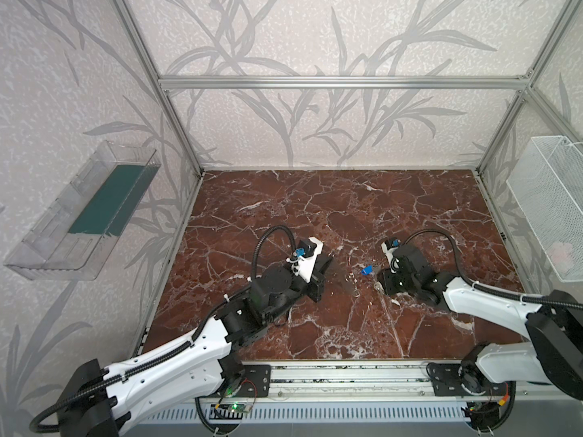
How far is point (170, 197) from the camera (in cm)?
108.4
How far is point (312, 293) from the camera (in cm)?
65.6
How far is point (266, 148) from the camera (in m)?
1.208
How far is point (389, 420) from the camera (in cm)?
71.0
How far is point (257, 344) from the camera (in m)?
0.816
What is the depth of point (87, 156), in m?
0.711
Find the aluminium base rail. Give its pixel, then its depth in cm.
(397, 380), 77.0 cm
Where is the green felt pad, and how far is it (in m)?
(119, 196), 0.658 m
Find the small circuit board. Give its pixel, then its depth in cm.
(233, 407), 72.0 cm
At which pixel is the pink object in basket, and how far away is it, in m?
(560, 251), 0.756 m
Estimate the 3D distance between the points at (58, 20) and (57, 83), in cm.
13.6
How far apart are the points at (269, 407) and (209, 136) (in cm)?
91.3
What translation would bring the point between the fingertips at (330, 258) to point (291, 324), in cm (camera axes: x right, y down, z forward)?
-11.0, 21.2, 11.2
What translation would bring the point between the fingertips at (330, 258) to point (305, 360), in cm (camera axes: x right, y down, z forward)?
-6.7, 28.6, 5.9
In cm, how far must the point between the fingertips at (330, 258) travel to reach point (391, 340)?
31.3
